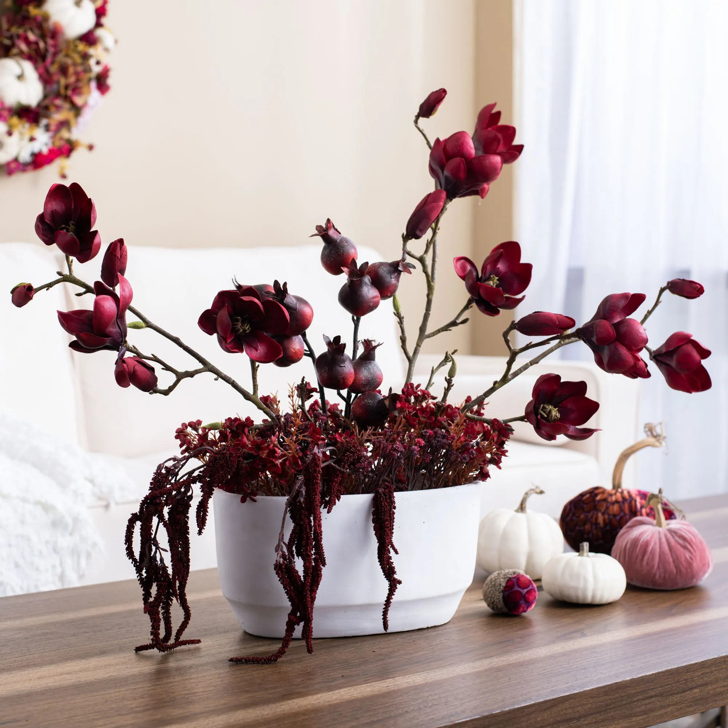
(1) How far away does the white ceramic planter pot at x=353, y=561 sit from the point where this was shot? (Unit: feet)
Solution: Approximately 4.8 ft.
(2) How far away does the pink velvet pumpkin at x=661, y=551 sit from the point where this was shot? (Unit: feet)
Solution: Approximately 5.5 ft.
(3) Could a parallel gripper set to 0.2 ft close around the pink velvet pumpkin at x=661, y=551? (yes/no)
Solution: No
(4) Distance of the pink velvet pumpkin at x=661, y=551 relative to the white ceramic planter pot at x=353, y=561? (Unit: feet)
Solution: About 1.5 ft.
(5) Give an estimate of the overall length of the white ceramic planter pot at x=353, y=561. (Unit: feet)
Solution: I'd guess 0.9 ft.
